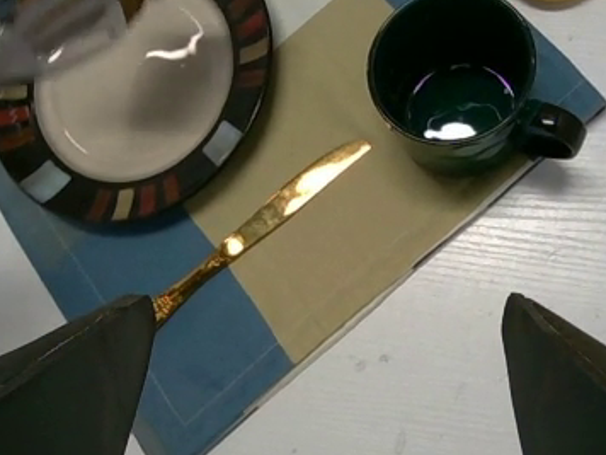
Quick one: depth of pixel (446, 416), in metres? 0.396 m.
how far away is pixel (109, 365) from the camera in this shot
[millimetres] 126 mm.
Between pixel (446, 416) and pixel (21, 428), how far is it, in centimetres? 34.0 cm.
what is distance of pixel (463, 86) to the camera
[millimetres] 419 mm.
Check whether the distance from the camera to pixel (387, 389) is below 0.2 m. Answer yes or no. No.
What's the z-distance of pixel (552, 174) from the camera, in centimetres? 40.2 cm.
